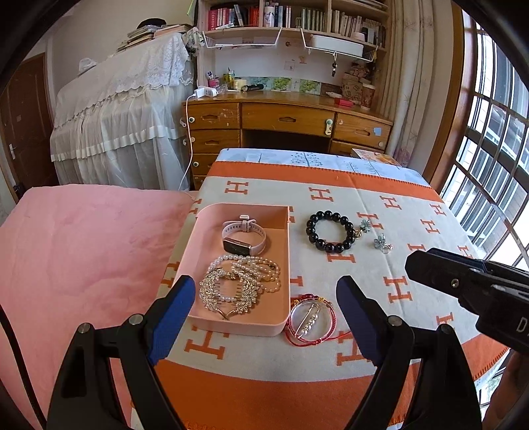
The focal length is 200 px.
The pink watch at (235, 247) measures 2.7 in across.
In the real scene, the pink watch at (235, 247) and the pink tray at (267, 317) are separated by 4.2 in, point to point.
